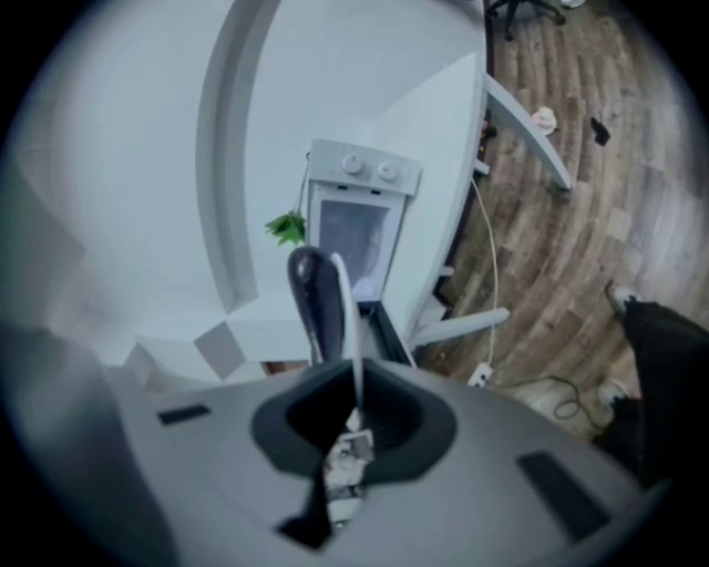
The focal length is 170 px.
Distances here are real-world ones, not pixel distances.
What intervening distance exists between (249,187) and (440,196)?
2.521ft

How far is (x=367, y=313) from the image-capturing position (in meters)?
0.496

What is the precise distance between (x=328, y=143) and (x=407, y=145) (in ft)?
0.832

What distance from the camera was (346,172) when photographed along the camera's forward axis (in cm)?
29.5

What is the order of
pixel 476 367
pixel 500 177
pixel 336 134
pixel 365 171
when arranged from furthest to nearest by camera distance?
pixel 476 367 > pixel 500 177 > pixel 336 134 > pixel 365 171

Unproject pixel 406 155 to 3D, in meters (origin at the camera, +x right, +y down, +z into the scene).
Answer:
(0.134, -0.343, 0.387)

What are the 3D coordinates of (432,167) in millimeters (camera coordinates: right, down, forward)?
(162, -241, 301)

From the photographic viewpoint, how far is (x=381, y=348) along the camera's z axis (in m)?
0.406

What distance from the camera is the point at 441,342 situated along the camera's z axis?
1230mm

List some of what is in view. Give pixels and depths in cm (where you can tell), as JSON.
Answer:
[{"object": "microwave", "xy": [356, 233]}, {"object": "eggplant", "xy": [315, 296], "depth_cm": 12.6}, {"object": "plate", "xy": [346, 315]}]

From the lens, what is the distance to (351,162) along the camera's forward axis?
0.280m

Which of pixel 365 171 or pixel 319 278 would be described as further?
pixel 365 171

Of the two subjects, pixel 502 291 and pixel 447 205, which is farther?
pixel 502 291

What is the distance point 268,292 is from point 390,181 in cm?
89.5

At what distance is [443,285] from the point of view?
1.221m

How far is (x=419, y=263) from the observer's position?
1.227 ft

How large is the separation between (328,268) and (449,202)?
0.910 ft

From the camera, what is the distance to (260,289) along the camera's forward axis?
0.899 meters
